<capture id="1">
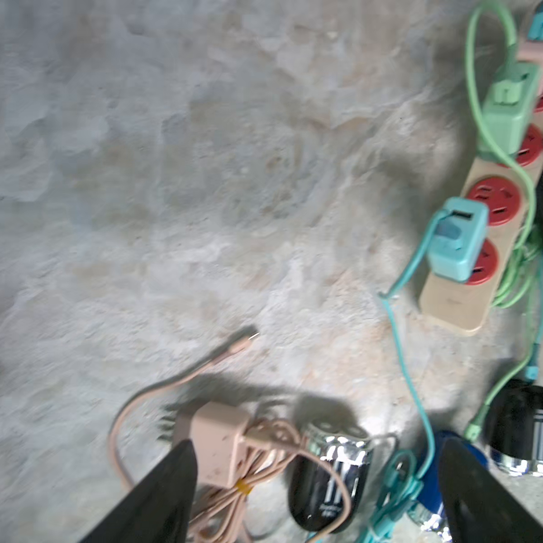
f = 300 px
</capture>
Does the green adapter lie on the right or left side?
right
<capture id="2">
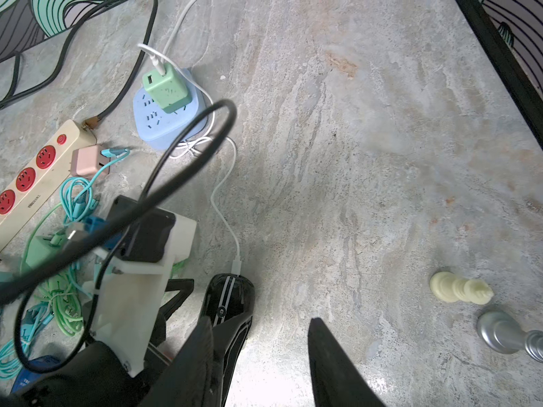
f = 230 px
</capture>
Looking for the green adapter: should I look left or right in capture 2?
left
